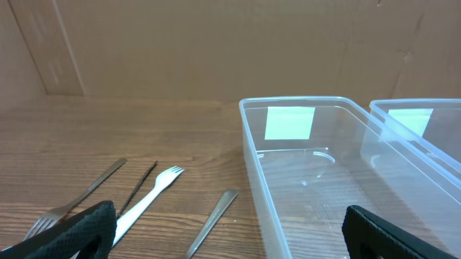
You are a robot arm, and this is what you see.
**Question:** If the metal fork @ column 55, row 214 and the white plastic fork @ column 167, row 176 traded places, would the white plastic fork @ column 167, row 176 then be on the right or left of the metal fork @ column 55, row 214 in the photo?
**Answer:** Left.

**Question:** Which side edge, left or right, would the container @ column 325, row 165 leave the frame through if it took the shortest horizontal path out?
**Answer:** Right.

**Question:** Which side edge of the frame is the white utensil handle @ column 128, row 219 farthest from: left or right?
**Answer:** Right.

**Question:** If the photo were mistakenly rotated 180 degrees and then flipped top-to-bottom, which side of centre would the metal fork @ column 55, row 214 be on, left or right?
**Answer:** Right.

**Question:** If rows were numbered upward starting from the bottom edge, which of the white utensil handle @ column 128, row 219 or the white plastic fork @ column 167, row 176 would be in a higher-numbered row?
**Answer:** The white plastic fork.

